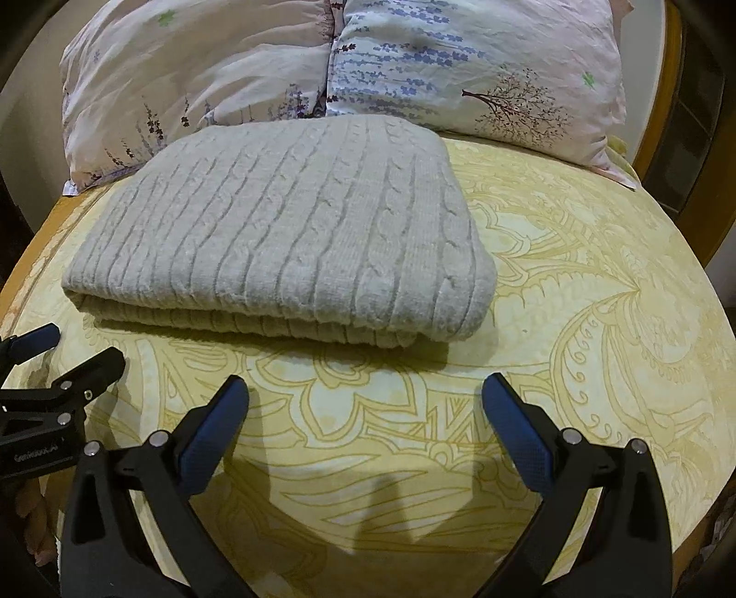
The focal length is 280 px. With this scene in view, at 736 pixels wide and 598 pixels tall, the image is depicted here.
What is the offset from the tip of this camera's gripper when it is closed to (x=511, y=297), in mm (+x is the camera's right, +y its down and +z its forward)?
(78, -38, 12)

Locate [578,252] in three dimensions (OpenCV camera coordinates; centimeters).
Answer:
(16.1, -3.6, 16.9)

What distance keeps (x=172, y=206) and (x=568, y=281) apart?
244 millimetres

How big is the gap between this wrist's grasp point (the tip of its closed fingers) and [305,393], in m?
0.033

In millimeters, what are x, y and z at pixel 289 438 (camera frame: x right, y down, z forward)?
(-30, 54, 98)

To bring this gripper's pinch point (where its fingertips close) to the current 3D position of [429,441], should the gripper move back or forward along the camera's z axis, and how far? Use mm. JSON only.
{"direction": "back", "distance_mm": 31}

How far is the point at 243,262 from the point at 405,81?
0.267 m

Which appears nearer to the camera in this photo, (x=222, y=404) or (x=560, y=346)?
(x=222, y=404)

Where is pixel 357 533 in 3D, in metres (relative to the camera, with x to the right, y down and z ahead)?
(-0.003, 0.084, 0.076)

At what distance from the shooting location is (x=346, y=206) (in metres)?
0.114

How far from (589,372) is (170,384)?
0.212m

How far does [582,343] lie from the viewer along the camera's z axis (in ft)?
0.403

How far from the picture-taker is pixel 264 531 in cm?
7.4

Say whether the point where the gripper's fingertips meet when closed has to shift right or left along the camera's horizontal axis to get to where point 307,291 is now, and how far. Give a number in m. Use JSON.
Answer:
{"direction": "left", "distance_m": 0.021}

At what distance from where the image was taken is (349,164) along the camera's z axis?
13.6 cm

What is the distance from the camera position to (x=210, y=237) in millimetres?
105

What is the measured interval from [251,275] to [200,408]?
0.051 metres

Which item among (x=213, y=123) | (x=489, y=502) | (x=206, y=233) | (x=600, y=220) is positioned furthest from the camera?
(x=213, y=123)

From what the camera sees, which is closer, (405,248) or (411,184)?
(405,248)

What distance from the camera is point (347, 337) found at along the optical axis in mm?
110

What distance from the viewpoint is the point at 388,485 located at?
3.45 inches

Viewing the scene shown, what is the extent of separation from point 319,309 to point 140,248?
0.105 meters

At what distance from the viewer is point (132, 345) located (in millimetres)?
116

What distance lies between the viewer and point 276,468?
0.294 feet

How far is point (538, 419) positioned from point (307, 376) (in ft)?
0.296

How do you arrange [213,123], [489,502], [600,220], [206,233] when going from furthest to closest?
[213,123], [600,220], [206,233], [489,502]

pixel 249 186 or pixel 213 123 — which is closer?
pixel 249 186
